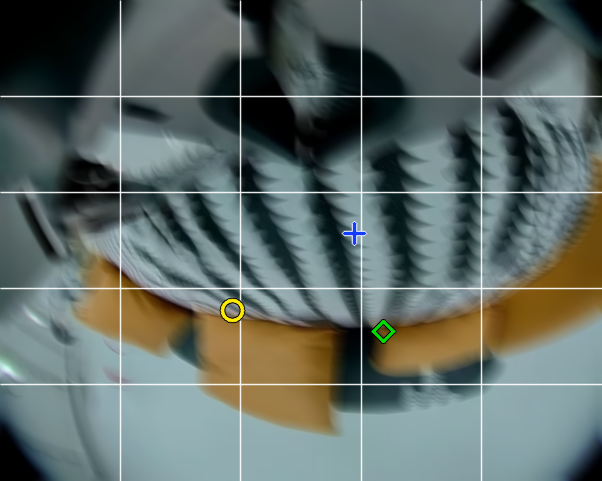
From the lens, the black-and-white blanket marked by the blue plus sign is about 115 mm away.
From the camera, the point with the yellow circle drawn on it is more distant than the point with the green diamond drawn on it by 54 mm.
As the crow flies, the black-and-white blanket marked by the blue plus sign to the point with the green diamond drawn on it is 355 mm.
